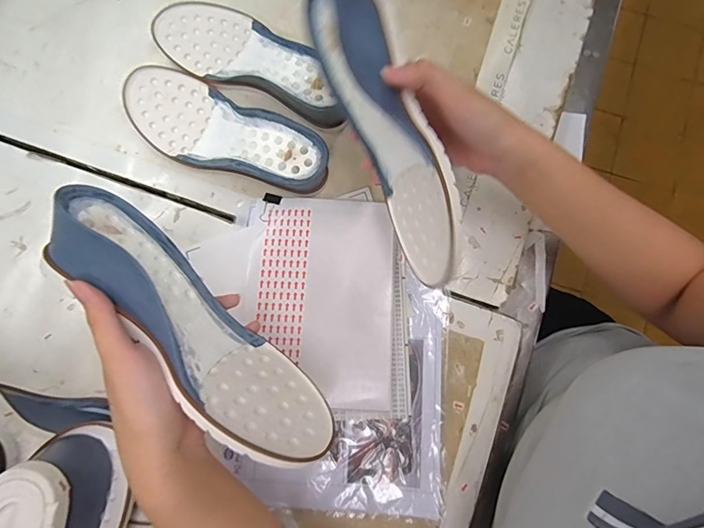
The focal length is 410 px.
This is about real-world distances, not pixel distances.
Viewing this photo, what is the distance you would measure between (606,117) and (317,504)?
1424 mm

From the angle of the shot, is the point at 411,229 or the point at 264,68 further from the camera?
the point at 264,68

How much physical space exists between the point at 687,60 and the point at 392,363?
1.61 metres

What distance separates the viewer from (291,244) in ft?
1.39

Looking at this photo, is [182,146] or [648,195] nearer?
[182,146]

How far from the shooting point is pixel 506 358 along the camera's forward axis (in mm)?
399

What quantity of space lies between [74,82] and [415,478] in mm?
564

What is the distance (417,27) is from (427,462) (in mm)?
477

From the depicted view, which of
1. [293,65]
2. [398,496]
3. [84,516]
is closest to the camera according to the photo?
[84,516]

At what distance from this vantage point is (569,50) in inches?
18.07

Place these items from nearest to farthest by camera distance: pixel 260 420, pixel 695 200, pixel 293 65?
pixel 260 420, pixel 293 65, pixel 695 200

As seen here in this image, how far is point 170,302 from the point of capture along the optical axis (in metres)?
0.29

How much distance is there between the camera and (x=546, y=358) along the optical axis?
1.507 feet

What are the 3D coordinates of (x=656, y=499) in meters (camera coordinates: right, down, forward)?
(0.152, 0.118, 0.199)

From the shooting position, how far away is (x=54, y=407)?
38.4cm

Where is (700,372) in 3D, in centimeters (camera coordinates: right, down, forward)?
(19.5, 6.1, 22.1)

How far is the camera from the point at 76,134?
18.34 inches

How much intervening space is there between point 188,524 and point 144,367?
10.0 centimetres

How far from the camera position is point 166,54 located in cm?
46.2

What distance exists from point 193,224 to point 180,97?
0.15 meters

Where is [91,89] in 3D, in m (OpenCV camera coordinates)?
(-0.298, -0.200, 0.473)

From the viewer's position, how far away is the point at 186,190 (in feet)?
1.49
